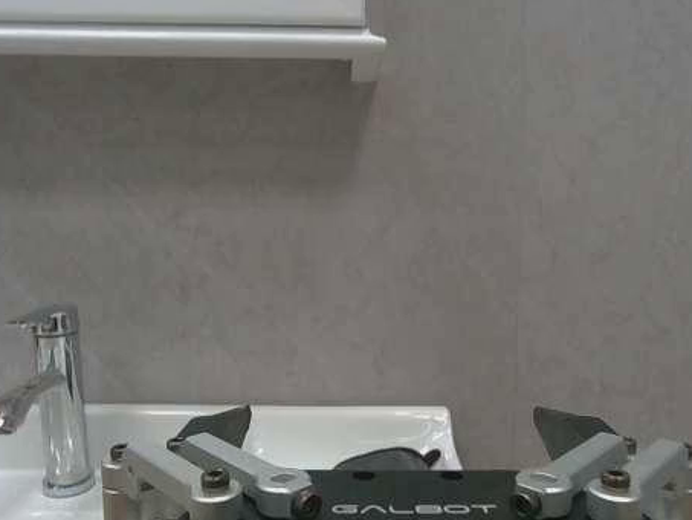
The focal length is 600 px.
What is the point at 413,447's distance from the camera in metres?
0.63

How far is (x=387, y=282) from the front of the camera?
0.67 metres

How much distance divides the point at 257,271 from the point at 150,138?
18.5 cm

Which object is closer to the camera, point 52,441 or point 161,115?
point 52,441

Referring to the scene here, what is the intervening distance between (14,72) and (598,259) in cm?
67.5

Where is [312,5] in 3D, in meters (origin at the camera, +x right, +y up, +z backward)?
(-0.030, 0.229, -0.544)

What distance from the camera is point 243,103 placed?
658mm

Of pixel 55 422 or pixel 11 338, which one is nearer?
pixel 55 422

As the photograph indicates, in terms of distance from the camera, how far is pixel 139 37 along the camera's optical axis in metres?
0.55

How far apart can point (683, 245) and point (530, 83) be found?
0.26 metres

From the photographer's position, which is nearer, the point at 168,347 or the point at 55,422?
the point at 55,422

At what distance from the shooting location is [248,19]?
547 mm

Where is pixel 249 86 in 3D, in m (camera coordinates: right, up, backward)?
(-0.104, 0.188, -0.657)

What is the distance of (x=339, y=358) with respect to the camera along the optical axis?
67.6cm

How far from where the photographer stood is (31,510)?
57.1 cm

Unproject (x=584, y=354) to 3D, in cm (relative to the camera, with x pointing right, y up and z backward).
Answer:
(27.6, -10.9, -67.9)

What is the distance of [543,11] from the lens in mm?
654

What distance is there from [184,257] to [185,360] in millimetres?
116

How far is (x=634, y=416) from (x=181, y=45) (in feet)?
2.08

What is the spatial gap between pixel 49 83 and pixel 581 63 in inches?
22.87

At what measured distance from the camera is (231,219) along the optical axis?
666 millimetres
